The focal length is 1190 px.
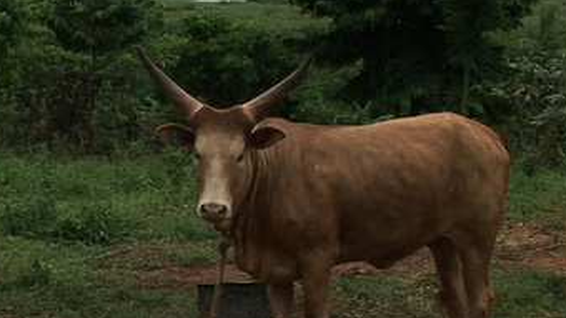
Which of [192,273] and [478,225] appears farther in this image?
[192,273]

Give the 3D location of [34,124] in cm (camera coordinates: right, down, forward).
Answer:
(-387, -55, 1837)

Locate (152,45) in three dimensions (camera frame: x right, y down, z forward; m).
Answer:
(-2.37, -2.05, 21.56)

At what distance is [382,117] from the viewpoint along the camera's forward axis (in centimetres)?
1850

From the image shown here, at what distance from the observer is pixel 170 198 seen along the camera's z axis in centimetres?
1271

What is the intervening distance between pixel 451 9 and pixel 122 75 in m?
6.32

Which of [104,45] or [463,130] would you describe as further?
[104,45]

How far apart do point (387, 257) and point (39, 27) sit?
41.1 ft

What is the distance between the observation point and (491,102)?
19.1 metres

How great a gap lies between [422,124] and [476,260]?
0.80m

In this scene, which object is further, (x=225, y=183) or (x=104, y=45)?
(x=104, y=45)

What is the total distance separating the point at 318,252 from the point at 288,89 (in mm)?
856

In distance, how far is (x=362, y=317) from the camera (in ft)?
25.8

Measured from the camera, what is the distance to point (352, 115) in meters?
18.6

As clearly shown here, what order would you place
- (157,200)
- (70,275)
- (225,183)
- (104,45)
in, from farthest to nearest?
(104,45), (157,200), (70,275), (225,183)

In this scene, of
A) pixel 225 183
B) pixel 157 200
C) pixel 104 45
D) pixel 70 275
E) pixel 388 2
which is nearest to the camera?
pixel 225 183

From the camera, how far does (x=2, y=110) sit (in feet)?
62.1

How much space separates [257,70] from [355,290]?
44.6 feet

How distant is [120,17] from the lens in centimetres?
2102

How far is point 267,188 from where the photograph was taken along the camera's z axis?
6.09 meters

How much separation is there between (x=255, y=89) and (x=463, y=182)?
52.4 feet

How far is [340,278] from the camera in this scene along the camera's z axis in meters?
9.19

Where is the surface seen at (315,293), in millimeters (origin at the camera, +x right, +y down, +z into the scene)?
(168, 695, 6127)
